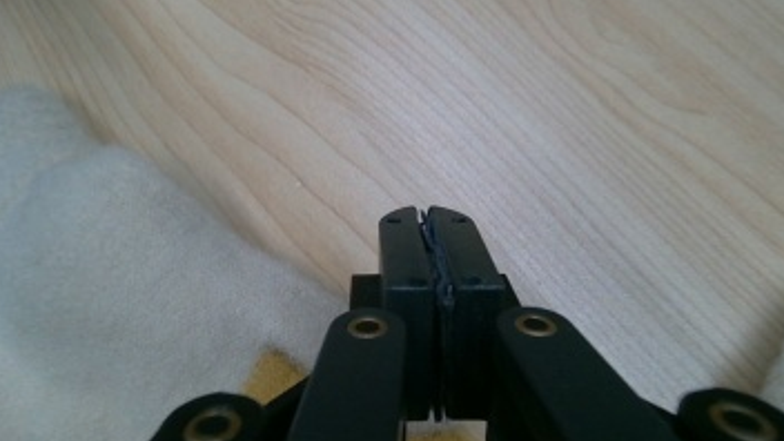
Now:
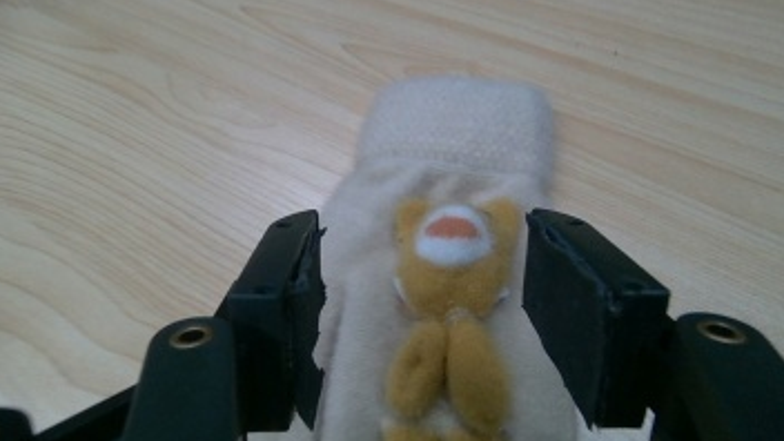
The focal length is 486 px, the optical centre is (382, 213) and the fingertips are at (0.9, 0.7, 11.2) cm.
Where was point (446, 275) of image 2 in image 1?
out of view
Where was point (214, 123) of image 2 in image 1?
[612, 77]
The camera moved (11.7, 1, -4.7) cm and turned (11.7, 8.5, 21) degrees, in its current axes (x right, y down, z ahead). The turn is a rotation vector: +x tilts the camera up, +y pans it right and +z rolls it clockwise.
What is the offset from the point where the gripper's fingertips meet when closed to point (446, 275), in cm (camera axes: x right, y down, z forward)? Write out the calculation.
Same point in image 1: out of view, so can't triangulate
Depth by eye ≈ 14.1 cm
Right of the camera = (x − centre x) × depth ÷ focal length = (446 − 382) × 14.1 ÷ 486 = 1.9 cm
Down from the camera = (y − centre y) × depth ÷ focal length = (275 − 213) × 14.1 ÷ 486 = 1.8 cm
From the fingertips = (right, down, depth) − fingertips = (1.9, 1.8, 14.1) − (0.9, 0.7, 11.2) = (1.0, 1.1, 2.9) cm
Would the fingertips close on that exact spot? no
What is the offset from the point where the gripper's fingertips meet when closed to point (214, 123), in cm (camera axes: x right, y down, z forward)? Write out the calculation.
Same point in image 1: (612, 77)
Lens distortion: small
Corrected for the turn = (612, 77) rotated by (-11.7, -8.5, -21) degrees = (482, 128)
Parallax in x = 482 − 214 = 268 px
Pixels from centre = 482 − 382 = 100 px
Depth = (focal length × move right − pixels from centre × move ahead) ÷ parallax = (486 × 11.7 − 100 × (-4.7)) ÷ 268 = (5686.2 − (-470)) ÷ 268 = 6156.2 ÷ 268 = 23.0 cm
Right of the camera = (x − centre x) × depth ÷ focal length = (214 − 382) × 23.0 ÷ 486 = -8.0 cm
Down from the camera = (y − centre y) × depth ÷ focal length = (123 − 213) × 23.0 ÷ 486 = -4.3 cm
From the fingertips = (right, down, depth) − fingertips = (-8.0, -4.3, 23.0) − (0.9, 0.7, 11.2) = (-8.9, -5.0, 11.8) cm
Would the fingertips close on that exact spot? no
